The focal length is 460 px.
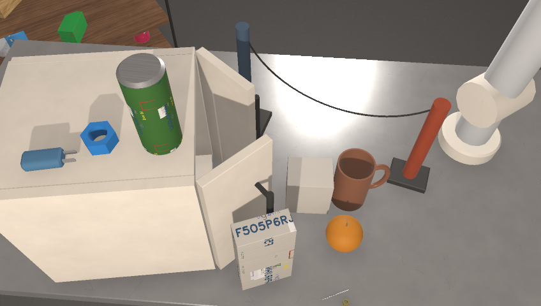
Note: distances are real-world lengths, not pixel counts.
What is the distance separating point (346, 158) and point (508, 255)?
1.104ft

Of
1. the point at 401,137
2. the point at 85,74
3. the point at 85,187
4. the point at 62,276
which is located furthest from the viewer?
the point at 401,137

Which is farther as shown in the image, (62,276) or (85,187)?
(62,276)

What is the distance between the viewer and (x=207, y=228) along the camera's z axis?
704 mm

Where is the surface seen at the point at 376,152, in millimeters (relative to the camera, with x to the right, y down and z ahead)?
(216, -1, 952)

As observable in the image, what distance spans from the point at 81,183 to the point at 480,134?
0.71 metres

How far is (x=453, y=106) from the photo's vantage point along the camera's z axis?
1023 millimetres

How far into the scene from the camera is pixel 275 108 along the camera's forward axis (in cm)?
101.6

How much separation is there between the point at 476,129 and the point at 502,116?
0.249 feet

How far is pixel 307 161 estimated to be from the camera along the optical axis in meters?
0.82

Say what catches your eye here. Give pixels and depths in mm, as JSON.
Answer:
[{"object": "nut", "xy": [98, 131], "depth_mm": 609}, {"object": "can", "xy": [150, 102], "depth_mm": 511}, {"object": "box", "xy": [264, 248], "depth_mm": 668}]

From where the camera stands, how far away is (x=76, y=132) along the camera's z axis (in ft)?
2.03

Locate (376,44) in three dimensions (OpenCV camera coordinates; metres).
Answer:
(0.498, -0.510, 2.193)

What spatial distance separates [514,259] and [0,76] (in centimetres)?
113.7

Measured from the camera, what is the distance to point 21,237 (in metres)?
0.65

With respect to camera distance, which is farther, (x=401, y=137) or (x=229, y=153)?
(x=401, y=137)

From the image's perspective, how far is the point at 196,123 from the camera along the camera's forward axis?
844 mm

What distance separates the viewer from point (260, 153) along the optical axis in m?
0.62
